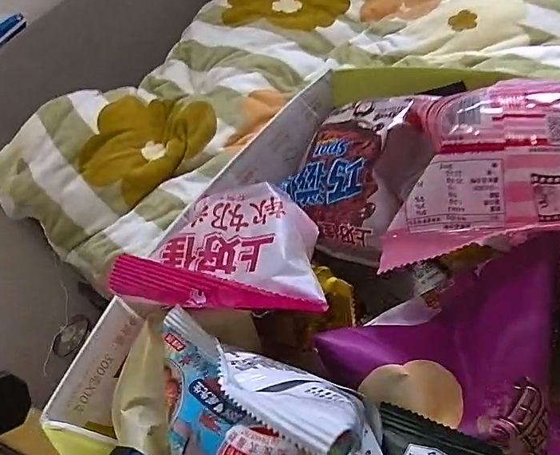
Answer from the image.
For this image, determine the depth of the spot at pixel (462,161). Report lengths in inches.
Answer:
7.2 in
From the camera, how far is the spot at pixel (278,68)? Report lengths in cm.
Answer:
96.1 cm
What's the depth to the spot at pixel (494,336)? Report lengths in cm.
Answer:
17.4 cm
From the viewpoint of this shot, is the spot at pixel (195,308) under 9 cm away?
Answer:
No
